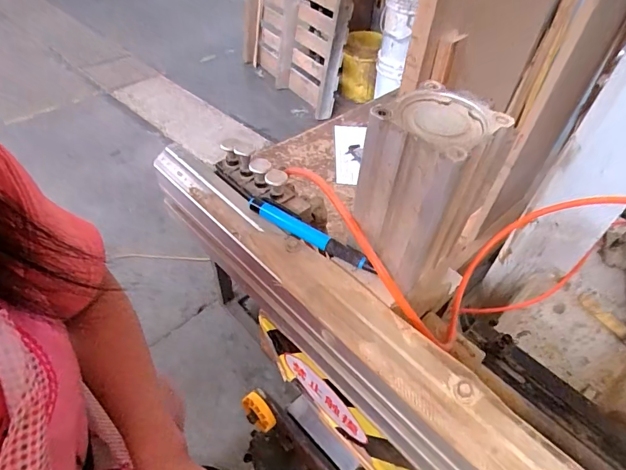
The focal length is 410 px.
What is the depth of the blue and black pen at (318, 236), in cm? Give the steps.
Opposite edges: (248, 202), (375, 270)
Physical size parallel to the image plane ≈ 11.4 cm
Apparent size = √((375 - 248)² + (270 - 202)²) = 144 px
Distance from the camera = focal length · physical size / apparent size = 410 · 11.4 / 144 = 32.5 cm
